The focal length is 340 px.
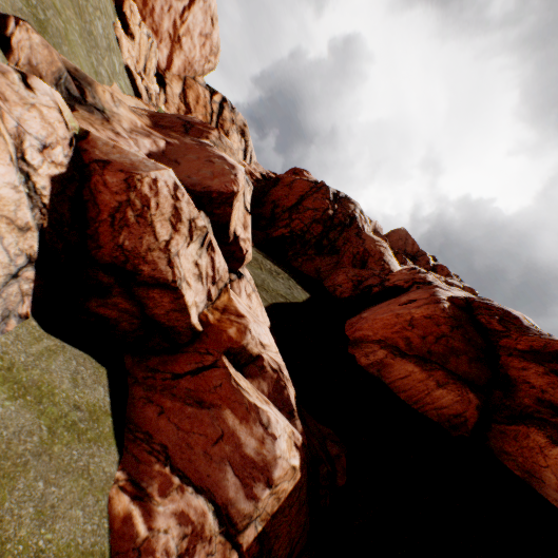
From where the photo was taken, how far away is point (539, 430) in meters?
16.3

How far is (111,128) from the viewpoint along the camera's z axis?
1224cm

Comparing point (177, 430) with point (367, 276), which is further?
point (367, 276)

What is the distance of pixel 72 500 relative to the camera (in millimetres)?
6627

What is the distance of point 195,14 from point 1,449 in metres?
58.9

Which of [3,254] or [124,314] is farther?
[124,314]

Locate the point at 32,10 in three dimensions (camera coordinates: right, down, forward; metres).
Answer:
(-9.45, -10.29, 12.65)

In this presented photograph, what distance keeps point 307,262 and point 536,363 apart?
19.9 meters

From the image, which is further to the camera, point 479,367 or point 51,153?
point 479,367

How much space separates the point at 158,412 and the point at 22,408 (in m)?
3.37

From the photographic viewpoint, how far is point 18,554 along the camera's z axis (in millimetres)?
5405

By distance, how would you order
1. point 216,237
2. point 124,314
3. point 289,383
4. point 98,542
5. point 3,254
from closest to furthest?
1. point 98,542
2. point 3,254
3. point 124,314
4. point 289,383
5. point 216,237

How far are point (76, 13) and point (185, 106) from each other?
37.5m

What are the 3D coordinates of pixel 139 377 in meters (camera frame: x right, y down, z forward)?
(-4.24, 2.98, 10.09)

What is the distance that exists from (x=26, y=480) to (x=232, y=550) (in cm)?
487

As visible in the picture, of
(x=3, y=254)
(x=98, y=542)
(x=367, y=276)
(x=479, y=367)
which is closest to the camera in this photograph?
(x=98, y=542)

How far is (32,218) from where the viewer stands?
7.91m

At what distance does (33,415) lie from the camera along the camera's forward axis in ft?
22.7

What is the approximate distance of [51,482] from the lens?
255 inches

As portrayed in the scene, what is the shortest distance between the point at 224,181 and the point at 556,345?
1915 cm

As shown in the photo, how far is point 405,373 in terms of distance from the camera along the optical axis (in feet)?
62.2

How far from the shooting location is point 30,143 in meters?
7.88

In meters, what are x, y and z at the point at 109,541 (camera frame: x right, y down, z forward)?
(-3.50, 5.40, 6.77)
